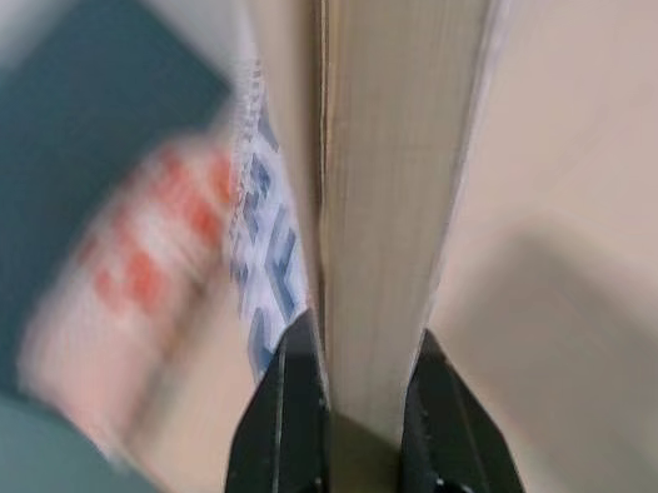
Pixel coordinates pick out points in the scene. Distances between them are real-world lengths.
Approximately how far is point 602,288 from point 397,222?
1.252ft

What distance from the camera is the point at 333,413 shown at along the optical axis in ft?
0.242

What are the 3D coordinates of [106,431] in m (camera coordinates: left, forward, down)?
(0.334, 0.743, 0.278)

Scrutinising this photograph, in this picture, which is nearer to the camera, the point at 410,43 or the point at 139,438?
the point at 410,43

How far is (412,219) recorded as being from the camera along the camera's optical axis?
63 millimetres

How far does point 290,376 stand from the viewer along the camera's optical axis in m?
0.077

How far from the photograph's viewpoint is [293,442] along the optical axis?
0.212ft

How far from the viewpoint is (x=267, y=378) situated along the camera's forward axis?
0.254ft

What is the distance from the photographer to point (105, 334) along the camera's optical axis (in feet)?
2.487

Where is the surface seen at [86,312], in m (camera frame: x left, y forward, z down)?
(0.382, 0.782, 0.103)

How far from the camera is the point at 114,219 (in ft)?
2.794

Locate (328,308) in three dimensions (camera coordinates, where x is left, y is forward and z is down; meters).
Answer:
(0.000, 0.068, 0.008)

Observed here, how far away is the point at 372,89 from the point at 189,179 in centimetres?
80.3

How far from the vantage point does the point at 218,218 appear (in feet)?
2.705

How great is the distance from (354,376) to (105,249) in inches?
32.73

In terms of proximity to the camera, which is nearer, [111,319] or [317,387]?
[317,387]

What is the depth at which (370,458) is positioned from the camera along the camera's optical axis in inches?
3.04

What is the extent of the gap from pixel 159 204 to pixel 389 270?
80.3 centimetres

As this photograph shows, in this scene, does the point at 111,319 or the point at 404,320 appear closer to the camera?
the point at 404,320

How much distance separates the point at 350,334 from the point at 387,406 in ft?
0.045
